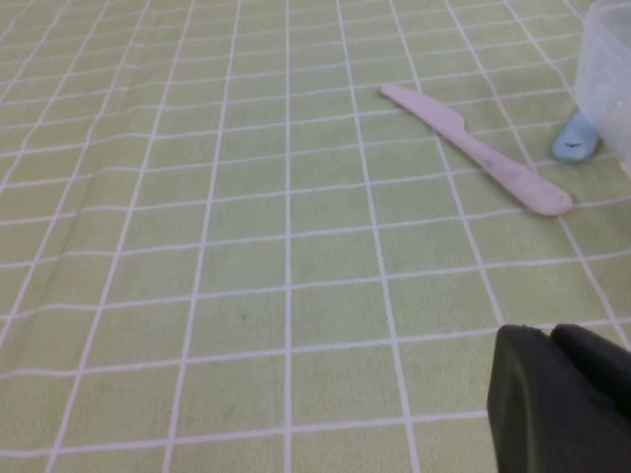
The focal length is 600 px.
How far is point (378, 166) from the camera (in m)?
0.375
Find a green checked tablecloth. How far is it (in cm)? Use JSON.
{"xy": [247, 247], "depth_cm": 33.3}
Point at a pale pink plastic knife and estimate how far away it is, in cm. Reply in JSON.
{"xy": [473, 148], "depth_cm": 37.1}
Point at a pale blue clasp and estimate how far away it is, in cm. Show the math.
Position in the image: (574, 138)
Opposite edges: (562, 130), (593, 152)
Apparent size = √((593 - 562)² + (152 - 130)²) = 38 px
Physical size ≈ 2.4 cm
Distance = focal length · physical size / apparent size = 600 · 2.4 / 38 = 37.9 cm
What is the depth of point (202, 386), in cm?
26.7
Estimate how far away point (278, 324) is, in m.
0.289
